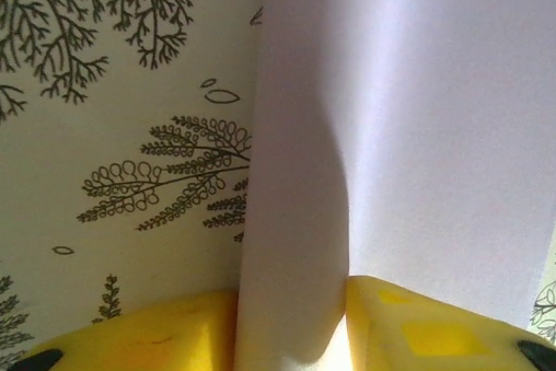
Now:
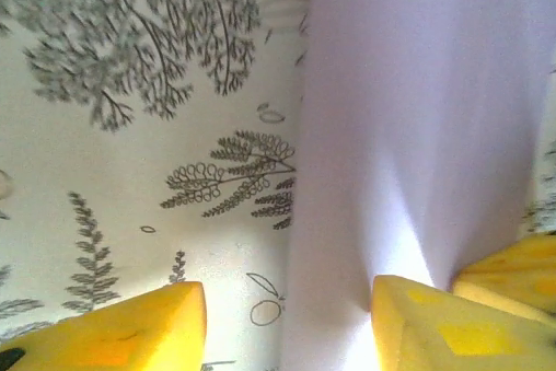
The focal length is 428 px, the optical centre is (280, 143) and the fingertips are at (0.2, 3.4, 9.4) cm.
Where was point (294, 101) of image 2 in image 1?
[251, 75]
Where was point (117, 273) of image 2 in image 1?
[26, 308]
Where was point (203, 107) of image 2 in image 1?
[124, 86]
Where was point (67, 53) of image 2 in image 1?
out of view
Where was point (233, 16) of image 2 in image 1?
out of view
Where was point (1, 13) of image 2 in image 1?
out of view
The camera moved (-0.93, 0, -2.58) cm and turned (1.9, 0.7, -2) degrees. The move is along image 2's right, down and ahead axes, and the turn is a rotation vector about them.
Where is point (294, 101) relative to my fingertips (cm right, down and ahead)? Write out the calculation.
Match in image 1: (251, 75)
Lens distortion: small
With the camera's turn undone = (251, 75) rotated by (-1.9, -0.7, 2) degrees = (248, 88)
Disparity in x = 248 - 294 = -46 px
Pixels from centre = 248 - 280 = -32 px
Depth = (focal length * move right - pixels from centre * move ahead) / disparity = (428 * (-0.93) - (-32) * (-2.58)) / (-46) = (-398.04 - 82.56) / (-46) = -480.6 / (-46) = 10.4 cm
Right of the camera = (x - centre x) * depth / focal length = (294 - 280) * 10.4 / 428 = 0.3 cm
Down from the camera = (y - centre y) * depth / focal length = (101 - 143) * 10.4 / 428 = -1.0 cm
From the fingertips = (right, down, depth) - fingertips = (0.3, -1.0, 10.4) - (0.2, 3.4, 9.4) = (0.1, -4.4, 1.0) cm
Between the fingers? no
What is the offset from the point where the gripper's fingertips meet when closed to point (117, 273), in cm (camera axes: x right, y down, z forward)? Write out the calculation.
Match in image 1: (26, 308)
Lens distortion: small
With the camera's turn undone = (26, 308) rotated by (-1.9, -0.7, 2) degrees = (9, 317)
Disparity in x = 9 - 117 = -108 px
Pixels from centre = 9 - 280 = -271 px
Depth = (focal length * move right - pixels from centre * move ahead) / disparity = (428 * (-0.93) - (-271) * (-2.58)) / (-108) = (-398.04 - 699.18) / (-108) = -1097.22 / (-108) = 10.2 cm
Right of the camera = (x - centre x) * depth / focal length = (117 - 280) * 10.2 / 428 = -3.9 cm
Down from the camera = (y - centre y) * depth / focal length = (273 - 143) * 10.2 / 428 = 3.1 cm
From the fingertips = (right, down, depth) - fingertips = (-3.9, 3.1, 10.2) - (0.2, 3.4, 9.4) = (-4.1, -0.3, 0.8) cm
Between the fingers? maybe
